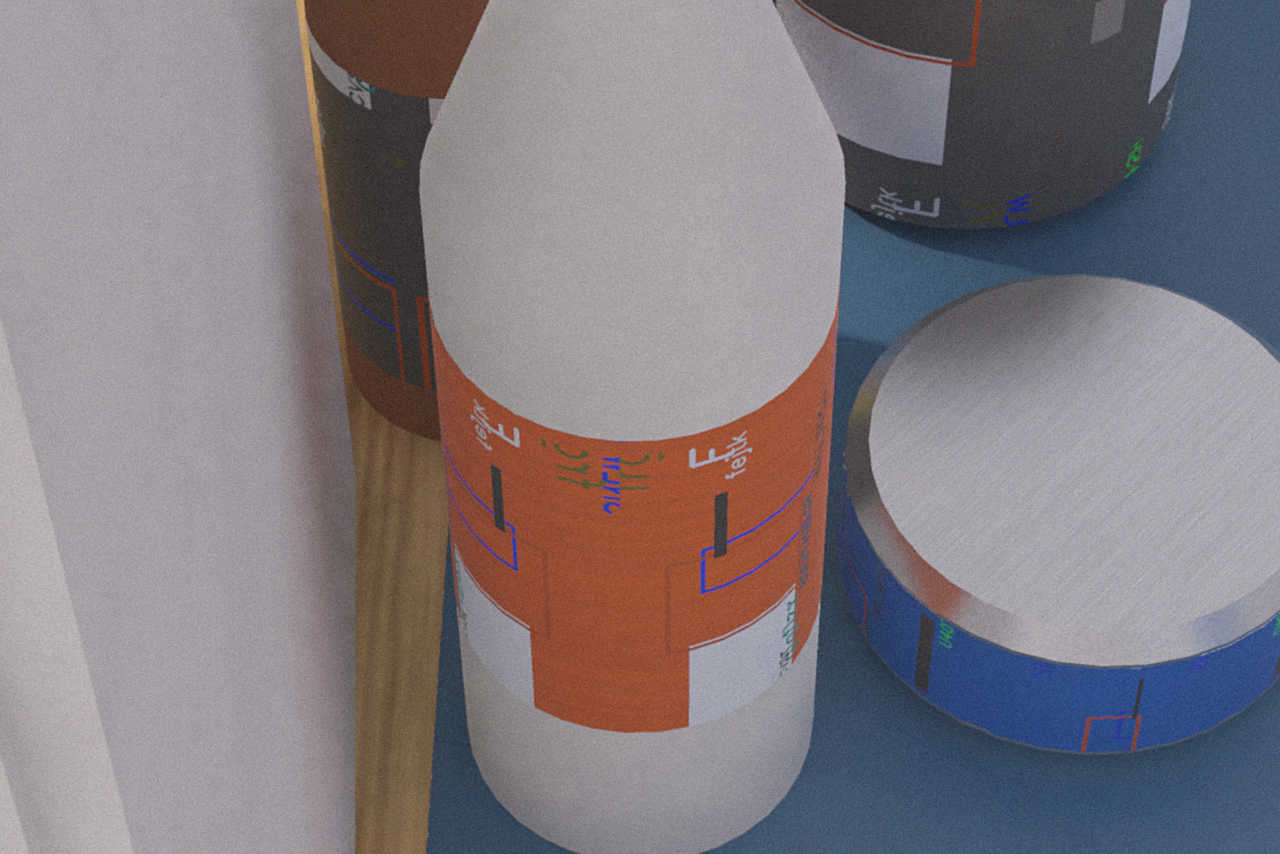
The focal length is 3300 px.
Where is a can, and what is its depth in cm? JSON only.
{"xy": [1070, 513], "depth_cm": 55.5}
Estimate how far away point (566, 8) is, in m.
0.420
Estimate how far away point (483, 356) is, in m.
0.463
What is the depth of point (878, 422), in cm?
56.7
